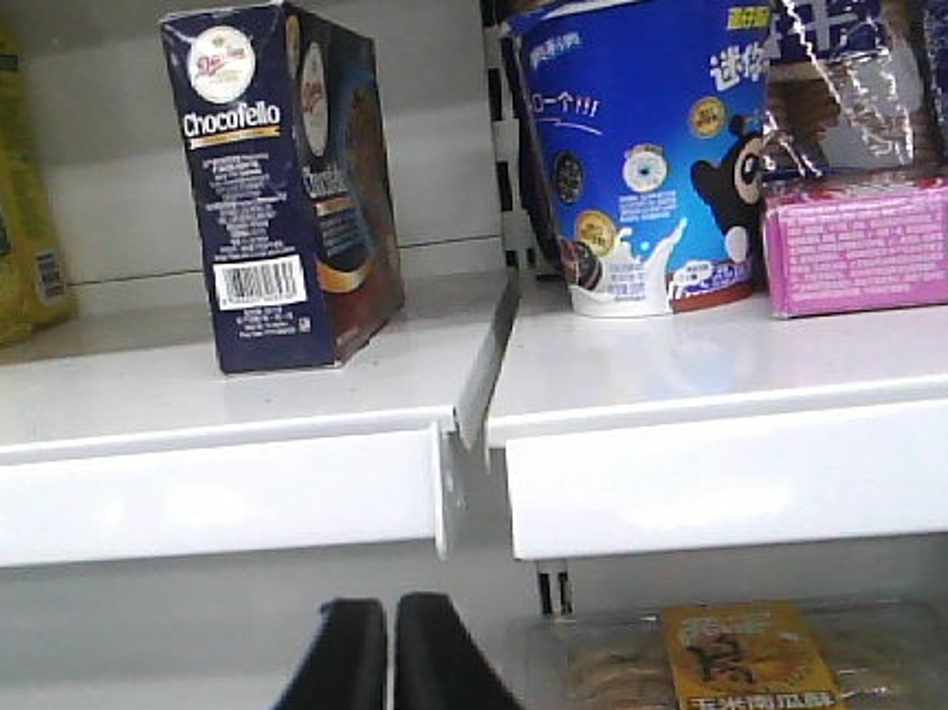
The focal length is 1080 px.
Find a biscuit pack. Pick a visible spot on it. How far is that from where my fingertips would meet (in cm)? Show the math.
Where the fingertips would meet: pixel (387, 680), depth ≈ 12.0 cm
Biscuit pack: pixel (273, 82), depth ≈ 34.5 cm
Ahead = object depth − fingertip depth = 34.5 − 12.0 = 22.5 cm
Right of the fingertips ≈ -3.6 cm
Down from the fingertips ≈ -13.5 cm
Straight-line distance = √(ahead² + right² + down²) = √(22.5² + (-3.6)² + (-13.5)²) = 26.5 cm
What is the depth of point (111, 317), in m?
0.624
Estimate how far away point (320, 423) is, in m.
0.295
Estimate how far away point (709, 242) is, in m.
0.374
